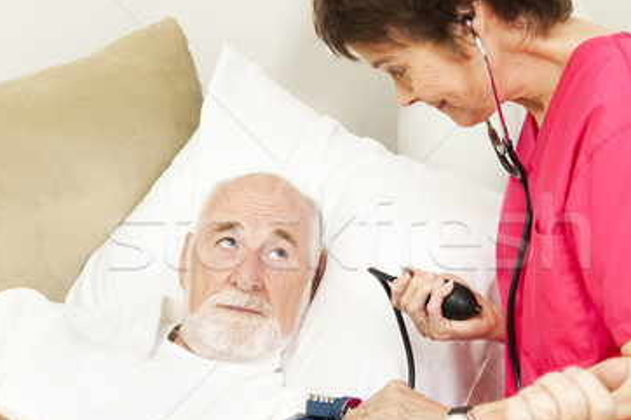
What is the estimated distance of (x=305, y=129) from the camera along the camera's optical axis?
176 centimetres

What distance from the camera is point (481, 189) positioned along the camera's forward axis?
1.58m

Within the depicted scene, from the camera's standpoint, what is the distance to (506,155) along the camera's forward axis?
120 centimetres

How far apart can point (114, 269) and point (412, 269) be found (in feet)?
2.00

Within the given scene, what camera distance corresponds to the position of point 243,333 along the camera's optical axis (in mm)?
1430

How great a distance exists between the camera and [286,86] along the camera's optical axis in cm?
214

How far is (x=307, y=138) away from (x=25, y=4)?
69 centimetres

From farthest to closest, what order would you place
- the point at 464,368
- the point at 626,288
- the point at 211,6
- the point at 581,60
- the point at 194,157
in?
the point at 211,6, the point at 194,157, the point at 464,368, the point at 581,60, the point at 626,288

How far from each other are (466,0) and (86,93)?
2.74 ft

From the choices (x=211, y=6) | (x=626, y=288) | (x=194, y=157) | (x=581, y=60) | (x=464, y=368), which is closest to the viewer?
(x=626, y=288)

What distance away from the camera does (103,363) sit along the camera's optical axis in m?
1.33

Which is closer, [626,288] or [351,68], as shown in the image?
[626,288]

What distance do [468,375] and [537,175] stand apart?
0.41m

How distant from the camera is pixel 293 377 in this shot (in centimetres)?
145

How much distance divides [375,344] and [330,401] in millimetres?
211

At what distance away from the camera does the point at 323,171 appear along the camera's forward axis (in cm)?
169

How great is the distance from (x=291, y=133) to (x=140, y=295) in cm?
44

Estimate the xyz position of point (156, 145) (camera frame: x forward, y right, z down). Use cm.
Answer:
(173, -31, -13)

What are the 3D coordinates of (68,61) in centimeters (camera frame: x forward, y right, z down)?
(186, -52, -31)

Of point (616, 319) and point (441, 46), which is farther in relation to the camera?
point (441, 46)

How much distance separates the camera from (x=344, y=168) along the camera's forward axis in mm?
1680

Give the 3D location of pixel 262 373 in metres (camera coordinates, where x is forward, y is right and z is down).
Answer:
(1.43, -0.09, 0.27)

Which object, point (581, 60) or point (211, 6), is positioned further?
point (211, 6)
